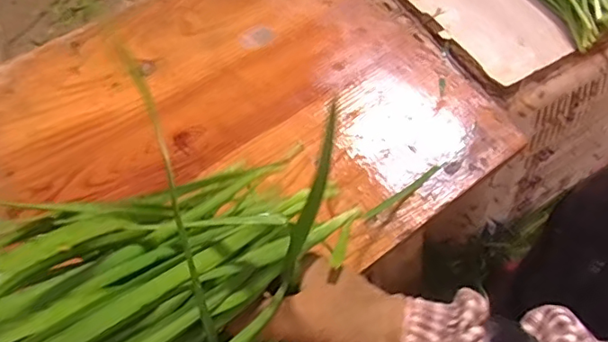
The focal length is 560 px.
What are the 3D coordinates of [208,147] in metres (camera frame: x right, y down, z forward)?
(-0.104, -0.027, 0.627)

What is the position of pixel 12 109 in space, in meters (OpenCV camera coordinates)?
(-0.333, -0.072, 0.679)

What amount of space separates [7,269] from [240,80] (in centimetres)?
47.7

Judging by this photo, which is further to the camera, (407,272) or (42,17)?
(42,17)

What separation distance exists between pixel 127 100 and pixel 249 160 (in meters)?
0.17

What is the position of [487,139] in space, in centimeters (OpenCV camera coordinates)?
(20.4, -3.5, 60.2)

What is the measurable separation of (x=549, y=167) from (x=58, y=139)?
0.67 m

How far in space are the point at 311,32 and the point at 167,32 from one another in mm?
182

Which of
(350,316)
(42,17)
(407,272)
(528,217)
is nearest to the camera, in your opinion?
(350,316)

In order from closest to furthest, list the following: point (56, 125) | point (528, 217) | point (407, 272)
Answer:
1. point (56, 125)
2. point (407, 272)
3. point (528, 217)

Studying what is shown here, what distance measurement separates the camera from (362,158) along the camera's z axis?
591 millimetres

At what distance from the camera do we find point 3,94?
2.268ft

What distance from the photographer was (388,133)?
2.018 ft

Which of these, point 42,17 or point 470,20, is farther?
point 42,17

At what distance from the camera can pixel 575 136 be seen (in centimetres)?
78.4

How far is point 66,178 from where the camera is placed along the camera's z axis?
2.042ft

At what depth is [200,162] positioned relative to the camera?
2.020 feet

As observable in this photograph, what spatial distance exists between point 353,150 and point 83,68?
1.134ft

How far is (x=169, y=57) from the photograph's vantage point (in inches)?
27.36

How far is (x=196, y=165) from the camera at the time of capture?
61.4 cm

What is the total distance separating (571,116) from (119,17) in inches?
24.03

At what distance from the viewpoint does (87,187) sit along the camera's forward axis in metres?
0.61

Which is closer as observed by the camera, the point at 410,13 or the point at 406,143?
the point at 406,143
